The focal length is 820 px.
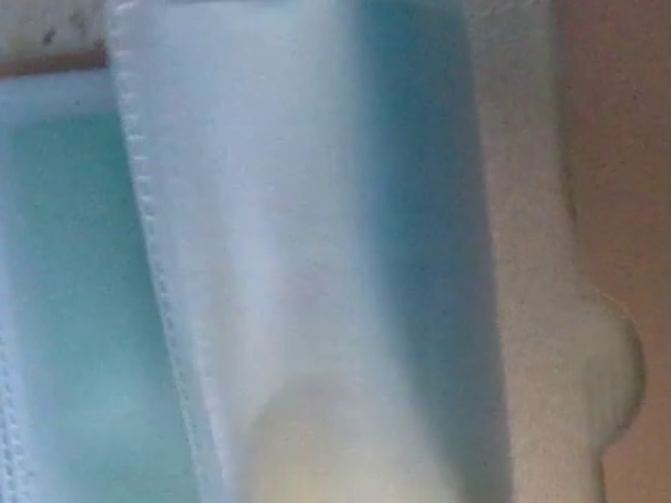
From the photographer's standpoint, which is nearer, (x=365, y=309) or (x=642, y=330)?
(x=365, y=309)

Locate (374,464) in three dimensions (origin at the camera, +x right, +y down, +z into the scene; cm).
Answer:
(0.4, 2.4, 9.3)

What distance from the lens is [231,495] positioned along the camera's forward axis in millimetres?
101

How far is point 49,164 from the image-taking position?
0.116 m

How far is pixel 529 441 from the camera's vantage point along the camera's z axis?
0.396ft

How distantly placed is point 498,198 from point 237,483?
0.177ft

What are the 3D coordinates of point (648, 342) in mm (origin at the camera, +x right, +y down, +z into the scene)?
(46, 13, 119)

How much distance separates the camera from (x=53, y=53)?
124 millimetres

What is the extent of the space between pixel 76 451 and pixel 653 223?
88 mm

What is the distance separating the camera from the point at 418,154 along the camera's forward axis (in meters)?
0.095

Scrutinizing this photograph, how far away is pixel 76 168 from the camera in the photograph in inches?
4.56

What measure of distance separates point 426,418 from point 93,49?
0.242 ft

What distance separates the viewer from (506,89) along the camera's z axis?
0.388ft

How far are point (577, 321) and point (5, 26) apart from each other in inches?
3.76

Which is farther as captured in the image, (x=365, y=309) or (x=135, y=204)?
(x=135, y=204)

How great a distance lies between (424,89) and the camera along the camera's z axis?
0.098 metres
